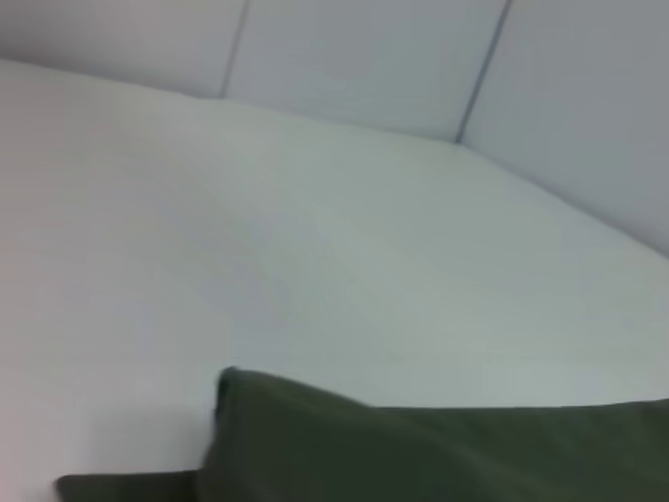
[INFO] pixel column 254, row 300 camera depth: 53 cm.
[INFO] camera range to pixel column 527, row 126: 122 cm.
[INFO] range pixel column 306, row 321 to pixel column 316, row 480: 22 cm.
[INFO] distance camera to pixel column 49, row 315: 44 cm.
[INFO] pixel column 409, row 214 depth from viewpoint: 83 cm.
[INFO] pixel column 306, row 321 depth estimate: 53 cm.
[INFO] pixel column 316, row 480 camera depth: 31 cm.
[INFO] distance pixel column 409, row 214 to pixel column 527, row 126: 45 cm.
